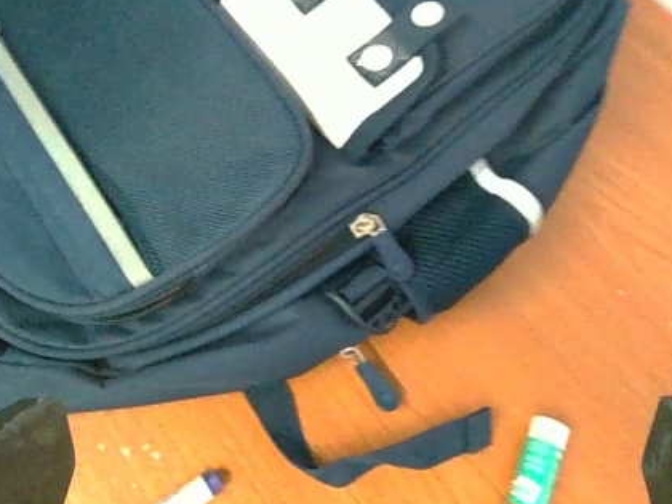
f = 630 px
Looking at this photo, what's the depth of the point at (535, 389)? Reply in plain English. About 35.9 centimetres.
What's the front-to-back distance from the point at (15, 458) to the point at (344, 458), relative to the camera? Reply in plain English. by 24.6 centimetres
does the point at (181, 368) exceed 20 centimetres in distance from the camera yep
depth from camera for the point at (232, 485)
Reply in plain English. Roughly 32.6 centimetres from the viewpoint.
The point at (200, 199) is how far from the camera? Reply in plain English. Approximately 27.9 centimetres.
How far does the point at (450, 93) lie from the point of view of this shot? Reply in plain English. Looks like 29.0 centimetres.
